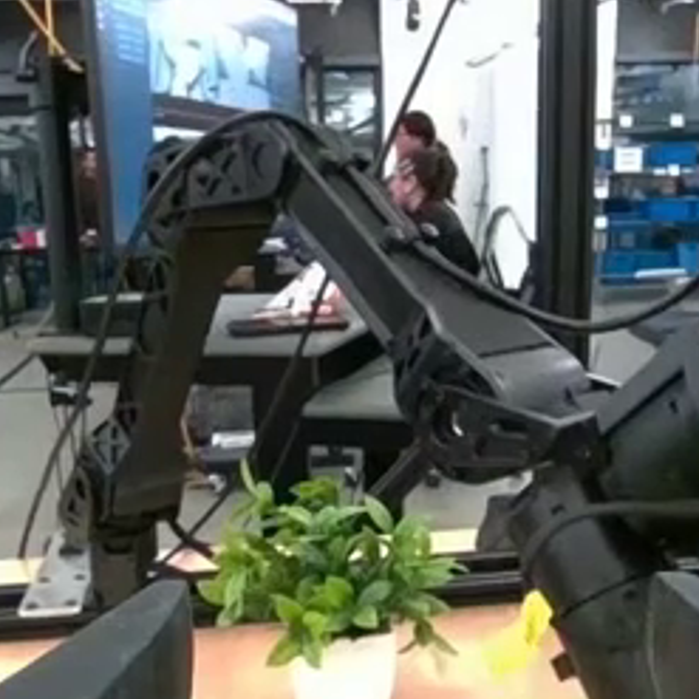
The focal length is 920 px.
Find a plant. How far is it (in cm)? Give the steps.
Position in the image: (332, 573)
Opposite edges: (217, 560), (433, 588)
Size in the image = √((433 - 217)² + (588 - 560)²) = 218 px
True size ≈ 13.6 cm
Depth = focal length · true size / size in the image = 920 · 13.6 / 218 = 57.4 cm
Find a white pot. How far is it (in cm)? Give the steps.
Position in the image: (343, 691)
Opposite edges: (294, 692), (394, 675)
Size in the image = √((394 - 294)² + (692 - 675)²) = 101 px
True size ≈ 6.6 cm
Depth = focal length · true size / size in the image = 920 · 6.6 / 101 = 60.1 cm
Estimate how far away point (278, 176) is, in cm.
47.8
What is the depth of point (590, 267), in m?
0.72
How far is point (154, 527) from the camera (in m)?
0.75
